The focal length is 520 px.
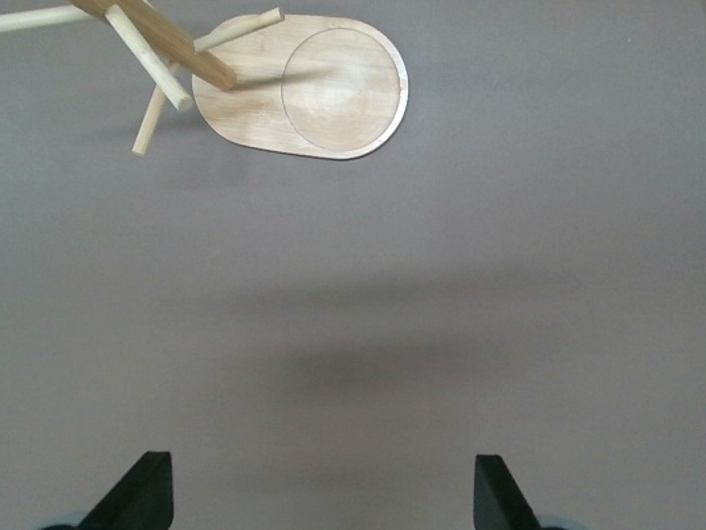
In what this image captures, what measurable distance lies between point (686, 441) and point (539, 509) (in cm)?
18.2

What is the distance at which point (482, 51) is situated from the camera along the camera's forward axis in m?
0.510

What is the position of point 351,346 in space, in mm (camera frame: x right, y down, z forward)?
(-2, 90, 567)

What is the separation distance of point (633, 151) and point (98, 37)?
0.559m

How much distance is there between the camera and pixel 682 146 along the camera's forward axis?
51.7 centimetres

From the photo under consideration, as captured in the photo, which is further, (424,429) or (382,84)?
(424,429)

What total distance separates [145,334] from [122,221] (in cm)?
12.7

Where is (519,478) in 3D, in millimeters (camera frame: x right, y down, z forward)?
(192, 247, 585)

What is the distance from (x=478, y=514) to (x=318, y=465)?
487 millimetres

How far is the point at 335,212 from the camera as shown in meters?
0.544

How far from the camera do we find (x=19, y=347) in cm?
58.4

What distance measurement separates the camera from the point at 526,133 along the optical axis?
1.712ft

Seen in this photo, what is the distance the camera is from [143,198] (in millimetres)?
550

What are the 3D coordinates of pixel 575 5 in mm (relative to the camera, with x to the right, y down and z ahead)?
(218, -254, 499)

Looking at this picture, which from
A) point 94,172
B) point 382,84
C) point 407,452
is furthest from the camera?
point 407,452

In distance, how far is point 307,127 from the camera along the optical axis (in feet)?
1.727

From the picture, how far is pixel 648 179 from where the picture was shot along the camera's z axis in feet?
1.719

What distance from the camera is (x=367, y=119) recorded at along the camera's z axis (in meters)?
0.522

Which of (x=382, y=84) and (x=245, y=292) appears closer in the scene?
(x=382, y=84)

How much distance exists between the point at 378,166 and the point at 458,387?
0.258 meters

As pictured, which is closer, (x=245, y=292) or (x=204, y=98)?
(x=204, y=98)

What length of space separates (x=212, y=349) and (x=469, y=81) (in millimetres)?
396

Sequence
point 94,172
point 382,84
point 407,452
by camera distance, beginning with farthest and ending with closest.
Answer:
point 407,452 > point 94,172 > point 382,84
